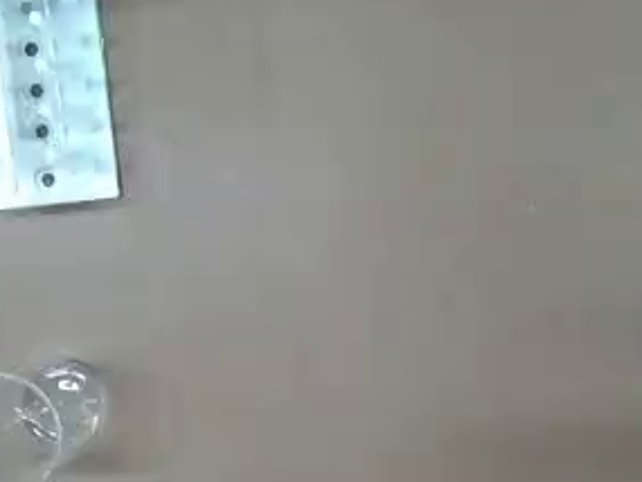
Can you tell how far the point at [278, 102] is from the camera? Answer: 61.8 cm
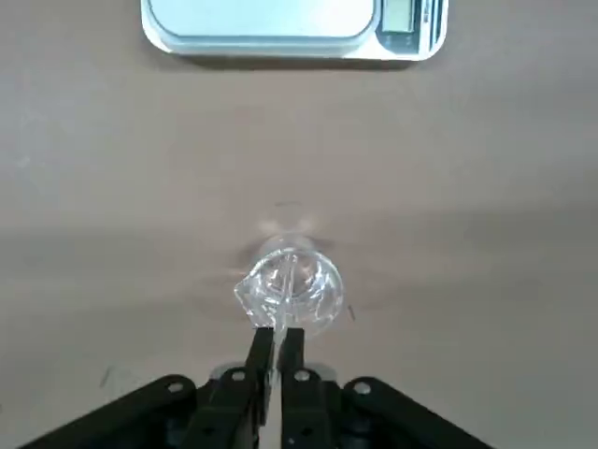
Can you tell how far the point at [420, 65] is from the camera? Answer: 27.1 cm
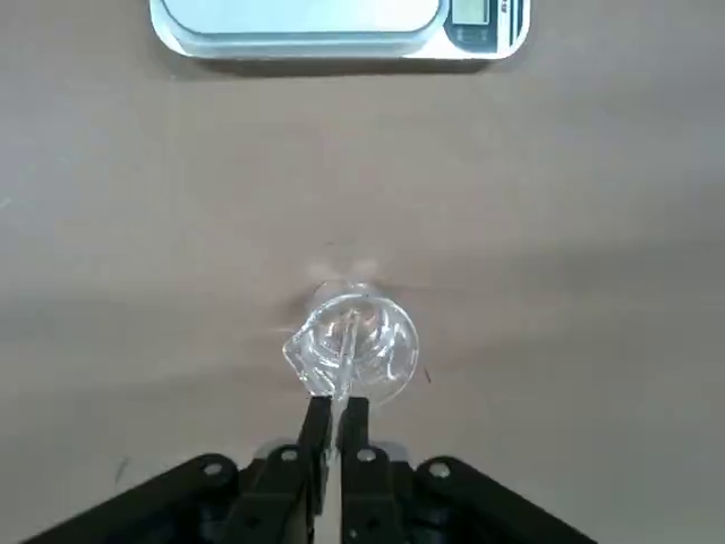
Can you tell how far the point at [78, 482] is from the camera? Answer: 27.5 cm
